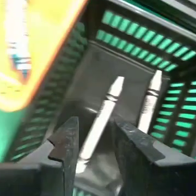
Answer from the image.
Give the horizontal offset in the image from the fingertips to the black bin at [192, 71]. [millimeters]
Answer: 80mm to the right
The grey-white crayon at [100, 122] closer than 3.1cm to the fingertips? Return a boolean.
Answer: false
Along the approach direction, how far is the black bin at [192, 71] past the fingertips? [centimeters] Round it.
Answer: 5cm
